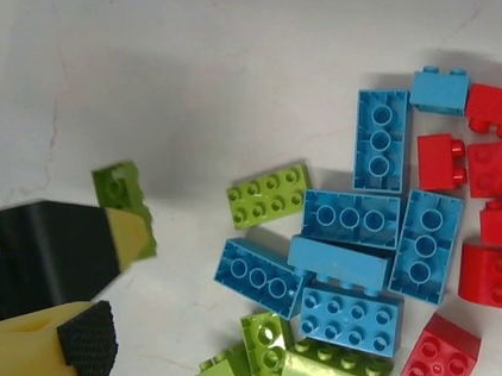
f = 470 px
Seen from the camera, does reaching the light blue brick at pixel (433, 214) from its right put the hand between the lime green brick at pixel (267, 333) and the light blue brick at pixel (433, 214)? no
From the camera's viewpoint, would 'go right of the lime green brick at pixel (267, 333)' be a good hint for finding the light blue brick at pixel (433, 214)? yes
